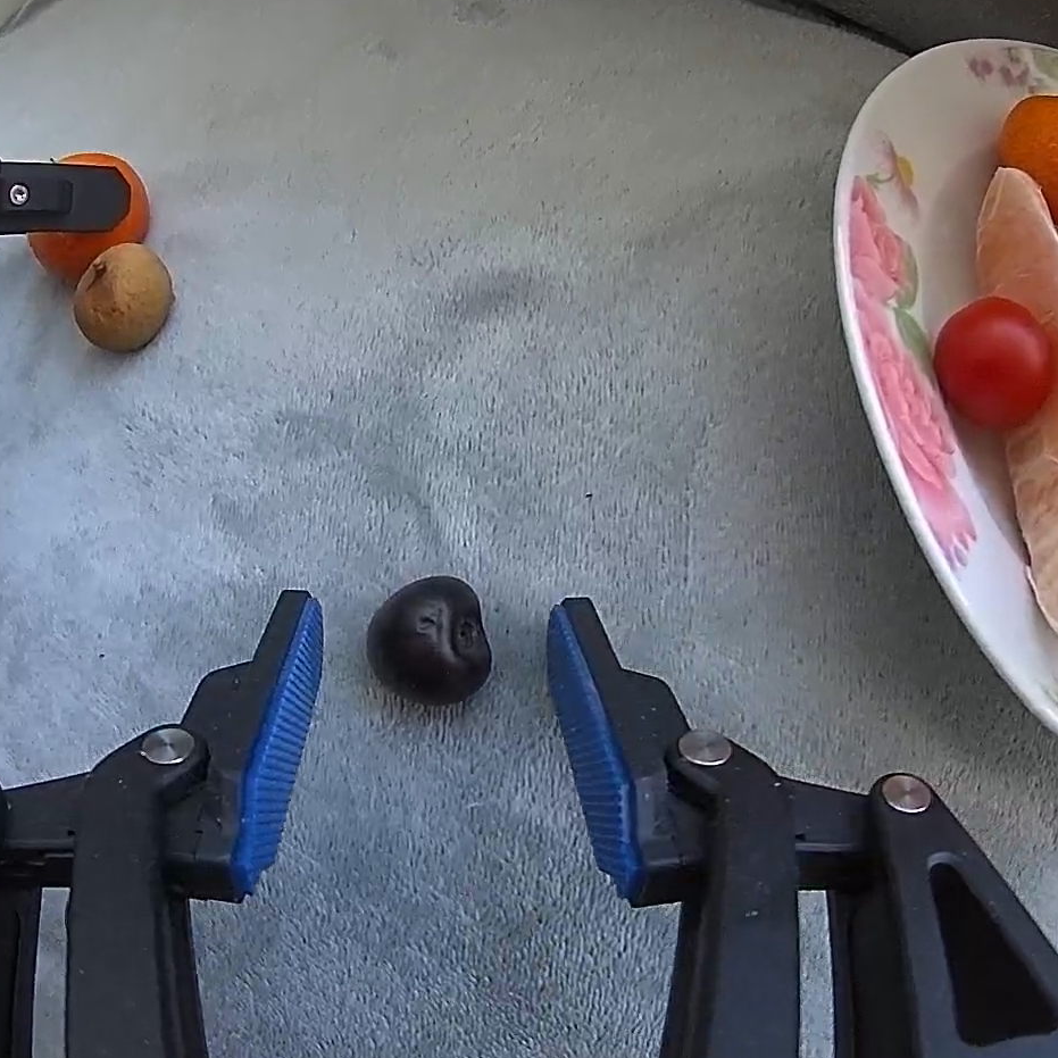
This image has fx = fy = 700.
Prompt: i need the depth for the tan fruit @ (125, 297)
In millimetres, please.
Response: 165 mm.

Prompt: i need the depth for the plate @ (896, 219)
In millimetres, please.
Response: 115 mm.

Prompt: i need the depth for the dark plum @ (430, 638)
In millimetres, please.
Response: 119 mm.

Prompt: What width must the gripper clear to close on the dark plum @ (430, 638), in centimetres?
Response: 2.2 cm.

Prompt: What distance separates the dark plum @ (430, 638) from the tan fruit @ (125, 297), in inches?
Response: 4.5 in.

